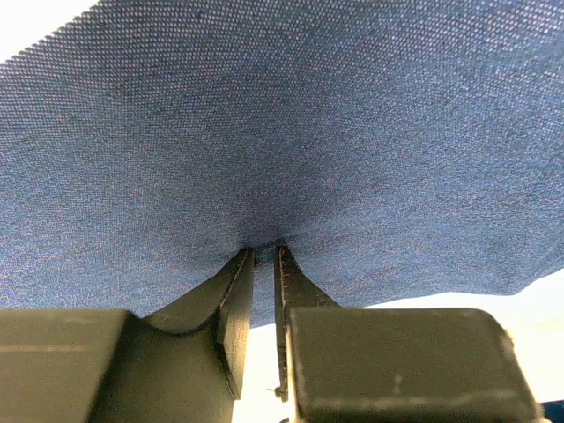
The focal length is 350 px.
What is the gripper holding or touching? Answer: The tips of the gripper are at a piece of blue woven fabric, and seem to be touching or pinching it.
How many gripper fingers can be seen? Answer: Two gripper fingers can be seen.
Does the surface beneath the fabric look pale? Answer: Yes, the surface around the fabric looks white or very pale.
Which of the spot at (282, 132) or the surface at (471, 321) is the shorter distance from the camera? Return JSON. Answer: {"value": "surface at (471, 321)"}
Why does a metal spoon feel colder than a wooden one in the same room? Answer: Metal conducts heat away from your hand faster than wood does, so it feels colder even at the same temperature.
